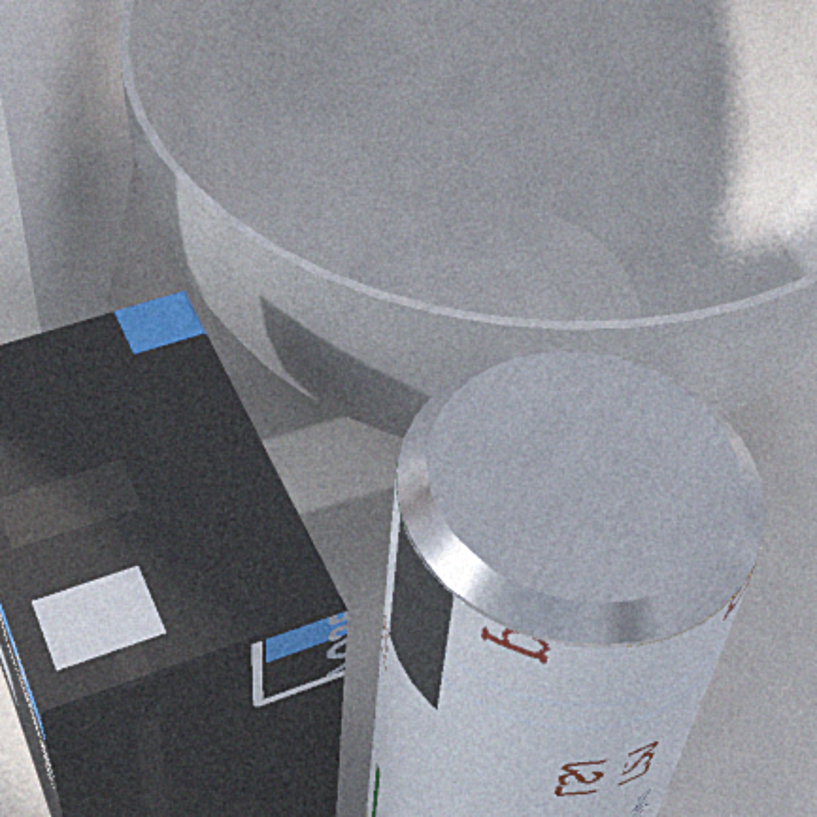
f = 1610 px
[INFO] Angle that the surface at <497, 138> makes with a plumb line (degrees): 54
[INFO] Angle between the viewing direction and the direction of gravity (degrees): 40
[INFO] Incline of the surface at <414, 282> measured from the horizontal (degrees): 0
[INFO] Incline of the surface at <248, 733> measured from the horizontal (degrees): 90
